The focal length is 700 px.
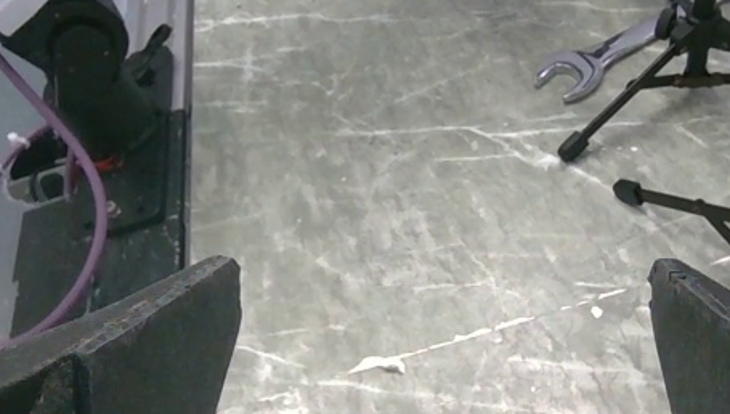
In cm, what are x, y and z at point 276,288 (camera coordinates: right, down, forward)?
(-5.7, 5.4, 48.1)

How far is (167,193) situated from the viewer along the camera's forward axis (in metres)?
0.554

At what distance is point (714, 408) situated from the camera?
10.2cm

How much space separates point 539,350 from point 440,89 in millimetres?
234

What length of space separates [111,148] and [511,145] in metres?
0.308

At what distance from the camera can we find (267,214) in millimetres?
522

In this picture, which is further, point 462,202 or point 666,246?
point 462,202

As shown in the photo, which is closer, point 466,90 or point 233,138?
point 466,90

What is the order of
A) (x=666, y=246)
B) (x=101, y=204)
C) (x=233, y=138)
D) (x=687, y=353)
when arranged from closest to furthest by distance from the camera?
(x=687, y=353) → (x=666, y=246) → (x=101, y=204) → (x=233, y=138)

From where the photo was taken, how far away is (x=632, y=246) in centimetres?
42.2

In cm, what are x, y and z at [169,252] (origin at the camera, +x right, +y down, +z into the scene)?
(-13.6, 3.2, 52.1)

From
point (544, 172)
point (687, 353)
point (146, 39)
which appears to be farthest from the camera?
point (146, 39)

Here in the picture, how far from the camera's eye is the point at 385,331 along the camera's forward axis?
43.9 cm

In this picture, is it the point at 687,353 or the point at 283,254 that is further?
the point at 283,254

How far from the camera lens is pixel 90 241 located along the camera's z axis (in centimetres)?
54.2

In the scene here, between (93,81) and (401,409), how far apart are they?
315 millimetres

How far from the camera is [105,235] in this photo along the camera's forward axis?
520 millimetres

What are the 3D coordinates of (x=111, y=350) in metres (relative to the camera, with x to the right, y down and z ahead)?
(-0.035, 0.020, 0.104)

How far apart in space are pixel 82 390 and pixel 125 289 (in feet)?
1.431

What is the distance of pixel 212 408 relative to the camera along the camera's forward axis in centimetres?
14.2

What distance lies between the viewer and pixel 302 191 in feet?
1.722

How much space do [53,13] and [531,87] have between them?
33.2 centimetres

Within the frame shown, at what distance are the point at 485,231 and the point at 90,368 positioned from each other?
38.0 cm
